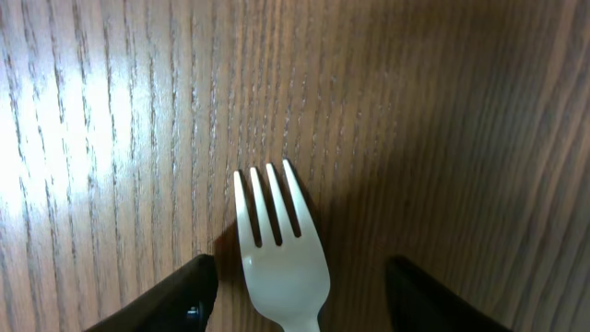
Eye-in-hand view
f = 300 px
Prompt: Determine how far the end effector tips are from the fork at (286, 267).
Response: Something like 0.5cm.

